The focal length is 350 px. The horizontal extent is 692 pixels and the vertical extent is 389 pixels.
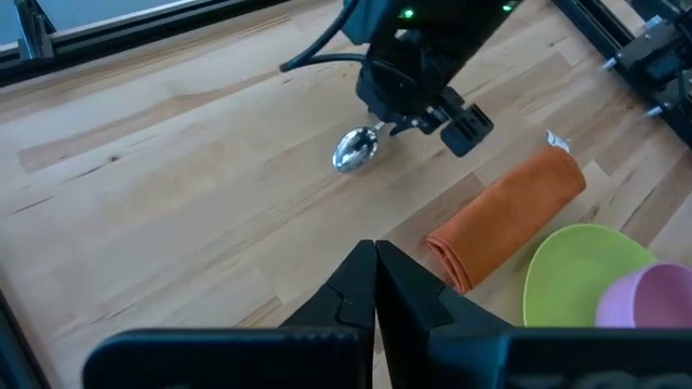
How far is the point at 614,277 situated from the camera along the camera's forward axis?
0.44 m

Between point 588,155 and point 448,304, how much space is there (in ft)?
1.86

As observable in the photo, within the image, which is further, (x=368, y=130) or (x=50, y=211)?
(x=368, y=130)

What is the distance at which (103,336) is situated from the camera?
28.3cm

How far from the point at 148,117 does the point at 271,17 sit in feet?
0.66

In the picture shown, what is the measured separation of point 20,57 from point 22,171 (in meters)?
0.11

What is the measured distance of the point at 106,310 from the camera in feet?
0.95

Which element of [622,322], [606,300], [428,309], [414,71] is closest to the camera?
[428,309]

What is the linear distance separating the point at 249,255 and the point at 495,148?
0.34 metres

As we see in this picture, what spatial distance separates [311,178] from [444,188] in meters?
0.16

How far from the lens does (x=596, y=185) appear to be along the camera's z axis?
0.50 meters

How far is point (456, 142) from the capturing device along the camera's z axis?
1.119 ft

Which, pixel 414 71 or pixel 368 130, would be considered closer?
pixel 414 71

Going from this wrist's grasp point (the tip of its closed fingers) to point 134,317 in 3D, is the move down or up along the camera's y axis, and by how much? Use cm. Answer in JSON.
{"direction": "down", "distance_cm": 8.2}

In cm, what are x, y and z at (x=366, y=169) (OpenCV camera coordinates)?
(2.0, -3.3, 40.2)

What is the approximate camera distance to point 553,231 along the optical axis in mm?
444

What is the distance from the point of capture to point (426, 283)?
0.246 ft

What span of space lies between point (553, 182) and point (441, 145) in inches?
5.87

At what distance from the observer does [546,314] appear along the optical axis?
0.39 metres

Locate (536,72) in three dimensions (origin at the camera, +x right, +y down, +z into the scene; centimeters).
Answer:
(29.7, -19.7, 54.8)

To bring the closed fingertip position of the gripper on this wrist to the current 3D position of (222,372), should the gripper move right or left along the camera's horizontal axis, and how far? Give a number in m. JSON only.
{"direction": "left", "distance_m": 0.023}

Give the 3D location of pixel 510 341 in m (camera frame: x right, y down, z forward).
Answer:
(0.017, 0.015, 0.036)

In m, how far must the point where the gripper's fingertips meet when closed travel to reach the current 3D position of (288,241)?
0.25

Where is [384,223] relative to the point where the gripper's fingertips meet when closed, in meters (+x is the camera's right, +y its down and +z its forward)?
(0.029, 0.009, 0.276)

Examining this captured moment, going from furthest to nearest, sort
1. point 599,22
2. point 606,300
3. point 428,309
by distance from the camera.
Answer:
1. point 599,22
2. point 606,300
3. point 428,309

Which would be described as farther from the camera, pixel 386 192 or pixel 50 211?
pixel 386 192

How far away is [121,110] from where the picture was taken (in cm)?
35.0
